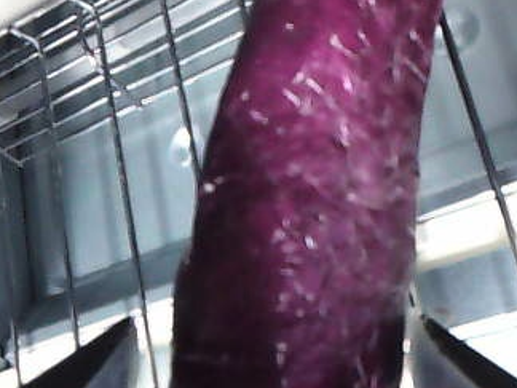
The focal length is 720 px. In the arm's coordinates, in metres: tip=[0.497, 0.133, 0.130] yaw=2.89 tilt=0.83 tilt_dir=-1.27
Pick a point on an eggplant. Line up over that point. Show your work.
Eggplant: at (308, 216)
Going straight down, the gripper lands at: (280, 334)
Error right in the picture ≈ 0.020 m
Error up in the picture ≈ 0.013 m
Picture right, in the arm's axes = (cos(yaw), sin(yaw)) = (cos(2.89), sin(2.89)) = (-0.969, 0.249)
Picture up, in the arm's axes = (-sin(yaw), cos(yaw)) = (-0.249, -0.969)
Move = error right × picture right + error up × picture up = 0.020 × (-0.969, 0.249) + 0.013 × (-0.249, -0.969) = (-0.023, -0.008) m
Goal = tip + move = (0.497, 0.133) + (-0.023, -0.008) = (0.474, 0.125) m
Distance to move = √((-0.023)² + (-0.008)²) = 0.024 m
Lined up before the move (within 0.02 m)? 0.024 ≥ 0.02, so no
